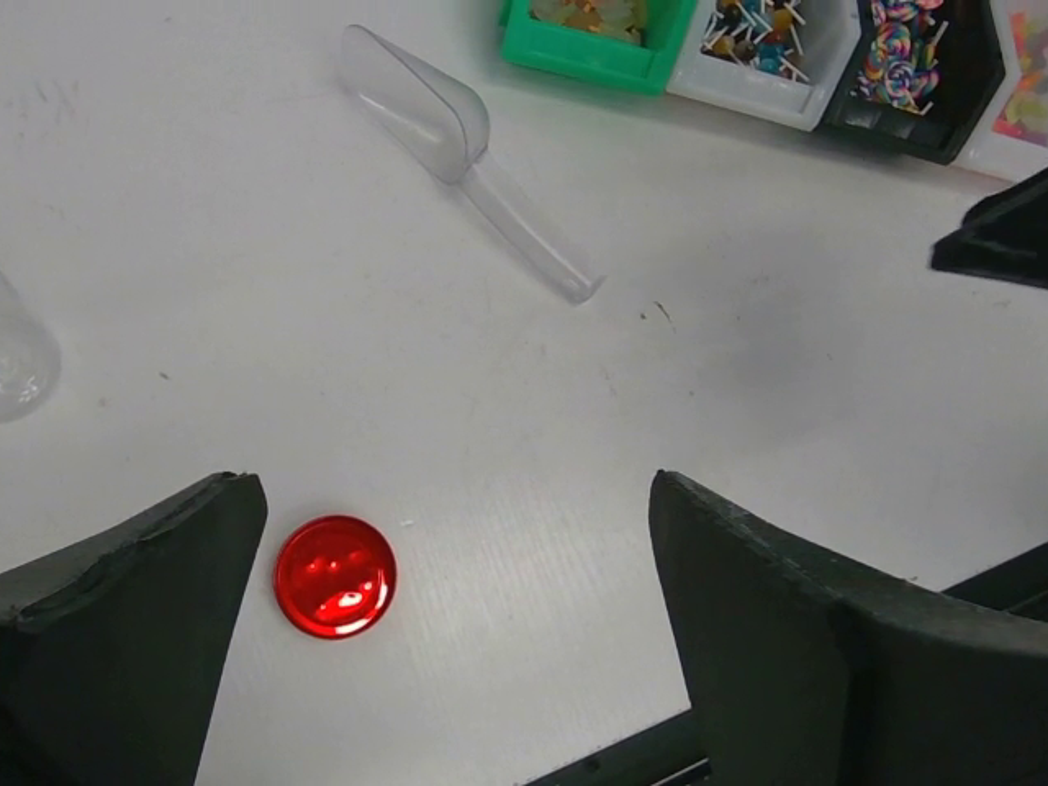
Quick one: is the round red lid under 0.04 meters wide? No.
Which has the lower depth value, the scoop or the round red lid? round red lid
